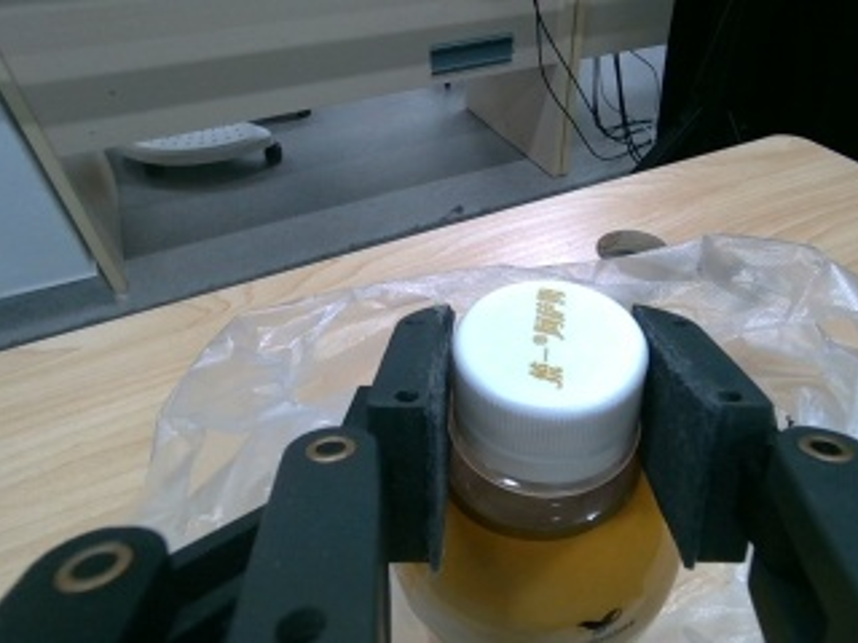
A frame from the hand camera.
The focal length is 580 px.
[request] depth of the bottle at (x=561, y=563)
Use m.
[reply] 0.079 m
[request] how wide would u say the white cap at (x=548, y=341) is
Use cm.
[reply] 2.3 cm
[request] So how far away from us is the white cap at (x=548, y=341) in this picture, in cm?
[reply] 7.4 cm
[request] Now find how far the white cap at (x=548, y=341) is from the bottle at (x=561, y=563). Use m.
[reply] 0.031 m
